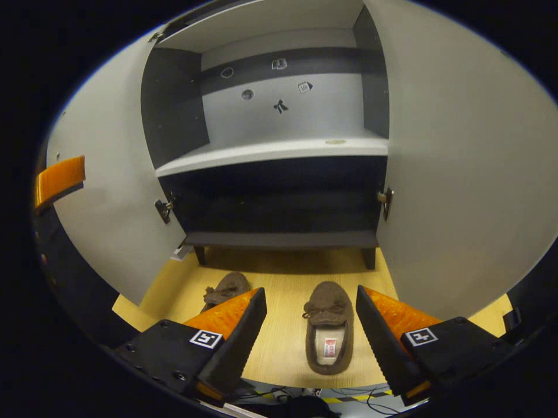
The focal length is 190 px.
Looking at the open grey shoe cabinet near (277,151) and the spot at (240,175), the one further back is the spot at (240,175).
The spot at (288,270) and the spot at (464,204) differ in depth, and the closer of them is the spot at (464,204).
The z-distance from the camera to the spot at (430,127) is 0.119m.
